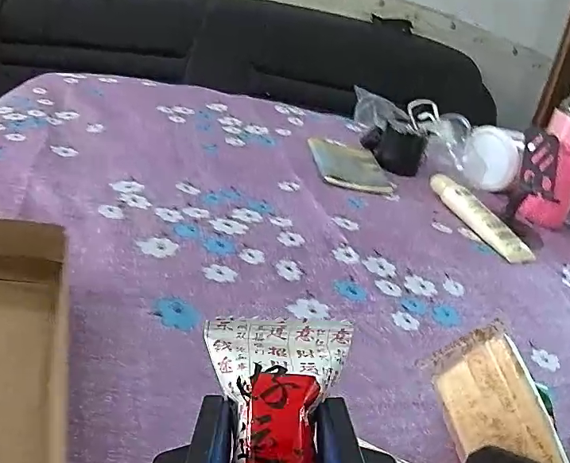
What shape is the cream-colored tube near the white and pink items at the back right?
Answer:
It is long and narrow.
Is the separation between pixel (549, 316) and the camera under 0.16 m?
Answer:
no
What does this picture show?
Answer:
A gripper holds a small packet over a purple flowered cloth, with a cardboard box on the left, another packet on the right and assorted small items toward the back.
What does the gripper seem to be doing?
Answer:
It seems to be picking up or moving a small packet, perhaps to put it in a box.
